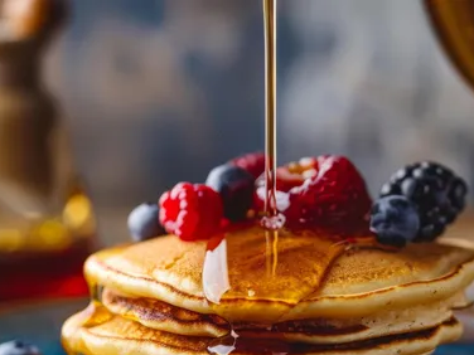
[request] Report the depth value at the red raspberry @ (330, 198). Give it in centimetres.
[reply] 41.1
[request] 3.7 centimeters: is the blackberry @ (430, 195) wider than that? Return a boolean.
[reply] false
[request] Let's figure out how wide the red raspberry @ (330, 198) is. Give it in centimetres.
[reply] 1.9
